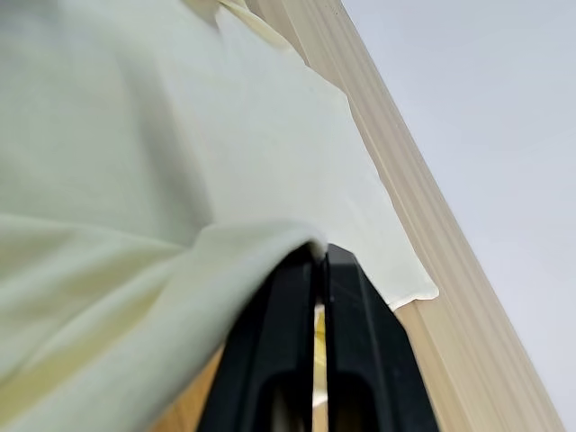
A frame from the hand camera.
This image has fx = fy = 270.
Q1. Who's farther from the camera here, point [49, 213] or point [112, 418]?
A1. Point [49, 213].

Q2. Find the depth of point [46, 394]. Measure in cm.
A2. 9.5 cm.

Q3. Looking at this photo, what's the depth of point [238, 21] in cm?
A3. 31.3 cm.

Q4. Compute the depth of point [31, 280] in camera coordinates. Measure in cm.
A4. 12.1 cm.

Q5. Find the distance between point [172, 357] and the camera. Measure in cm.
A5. 6.7 cm.

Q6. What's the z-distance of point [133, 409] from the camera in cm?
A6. 6.6 cm.

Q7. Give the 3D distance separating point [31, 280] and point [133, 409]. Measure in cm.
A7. 9.8 cm.

